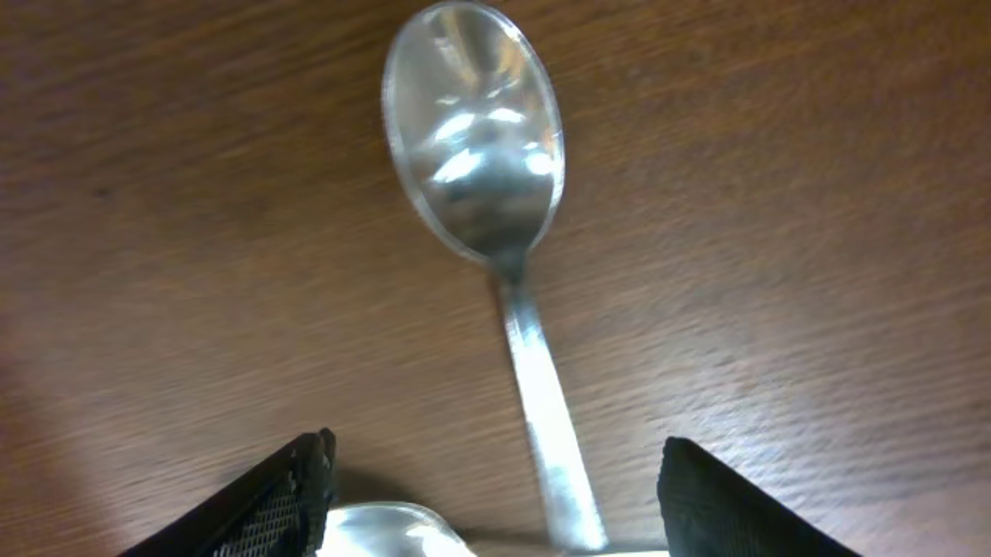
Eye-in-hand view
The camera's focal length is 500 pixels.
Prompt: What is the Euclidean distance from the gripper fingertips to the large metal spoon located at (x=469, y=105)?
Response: 0.088 metres

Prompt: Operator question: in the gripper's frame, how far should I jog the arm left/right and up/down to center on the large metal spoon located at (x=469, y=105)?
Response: 0.006 metres left, 0.057 metres up

